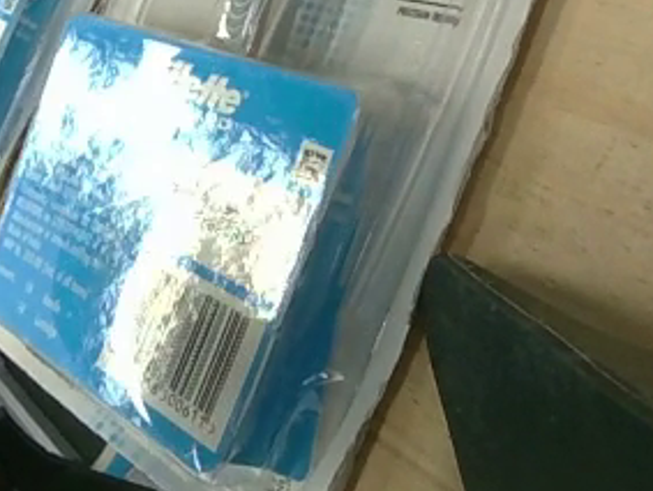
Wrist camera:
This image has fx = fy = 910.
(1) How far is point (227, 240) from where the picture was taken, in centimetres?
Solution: Maybe 16.0 centimetres.
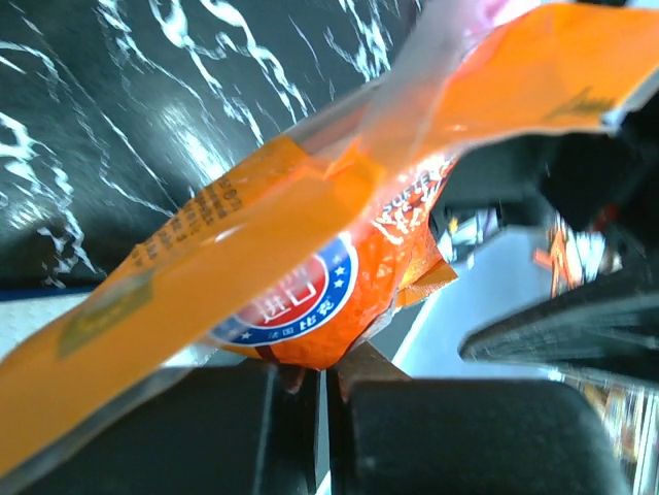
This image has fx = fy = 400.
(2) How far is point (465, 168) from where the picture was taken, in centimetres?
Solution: Maybe 19.9 centimetres.
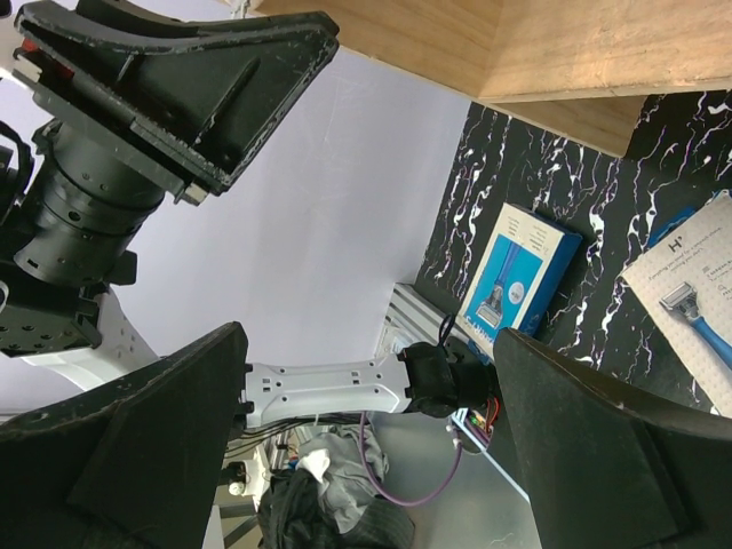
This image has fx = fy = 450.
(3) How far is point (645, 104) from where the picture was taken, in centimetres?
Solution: Maybe 48.2 centimetres.
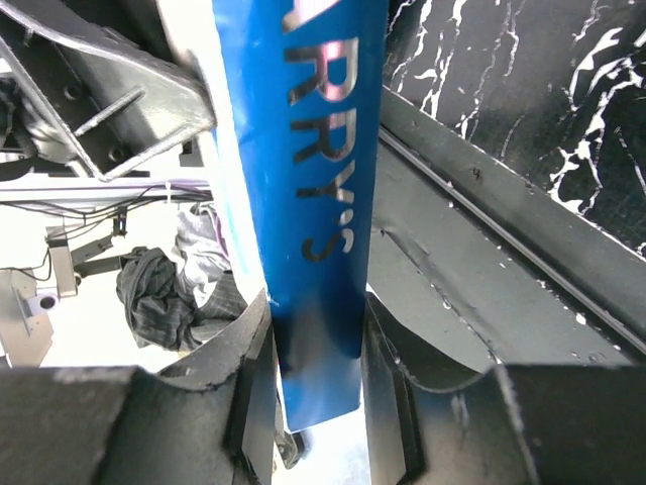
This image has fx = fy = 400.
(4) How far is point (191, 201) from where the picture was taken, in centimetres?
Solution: Maybe 74.1 centimetres.
